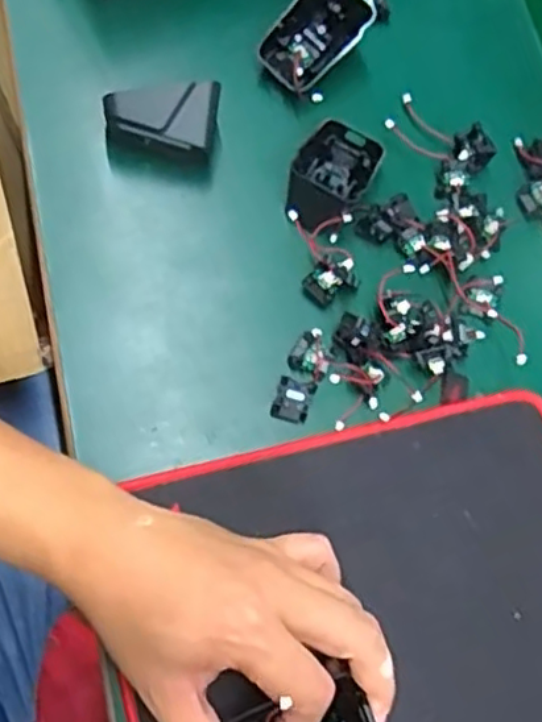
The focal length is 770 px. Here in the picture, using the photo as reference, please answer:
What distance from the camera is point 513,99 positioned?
0.513 meters

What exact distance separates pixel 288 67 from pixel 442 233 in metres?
0.146

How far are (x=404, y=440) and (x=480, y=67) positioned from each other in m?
0.257

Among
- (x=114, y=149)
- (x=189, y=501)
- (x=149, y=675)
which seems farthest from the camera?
(x=114, y=149)

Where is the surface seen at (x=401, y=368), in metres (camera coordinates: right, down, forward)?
(0.074, 0.004, 0.455)

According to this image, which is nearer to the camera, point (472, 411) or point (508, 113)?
point (472, 411)

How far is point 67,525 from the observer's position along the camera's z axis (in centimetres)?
35.7

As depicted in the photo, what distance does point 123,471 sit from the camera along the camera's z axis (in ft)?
1.385

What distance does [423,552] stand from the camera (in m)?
0.429

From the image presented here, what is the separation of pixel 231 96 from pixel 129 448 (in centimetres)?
23.6

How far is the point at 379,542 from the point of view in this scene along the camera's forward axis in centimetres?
42.8

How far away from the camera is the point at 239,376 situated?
0.447 m

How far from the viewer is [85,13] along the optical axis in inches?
19.51

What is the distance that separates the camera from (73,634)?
807mm

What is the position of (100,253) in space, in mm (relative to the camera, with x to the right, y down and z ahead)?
(-103, -64, 455)

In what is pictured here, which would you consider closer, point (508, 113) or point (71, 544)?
point (71, 544)

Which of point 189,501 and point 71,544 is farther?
point 189,501

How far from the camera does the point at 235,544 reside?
37.3 cm

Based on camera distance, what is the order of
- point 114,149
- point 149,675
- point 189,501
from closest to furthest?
point 149,675 → point 189,501 → point 114,149

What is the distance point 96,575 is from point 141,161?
0.814ft

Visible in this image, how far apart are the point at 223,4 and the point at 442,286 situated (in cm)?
23.8

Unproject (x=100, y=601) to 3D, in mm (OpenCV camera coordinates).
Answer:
(-78, 110, 350)

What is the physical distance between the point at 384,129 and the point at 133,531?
0.289 metres
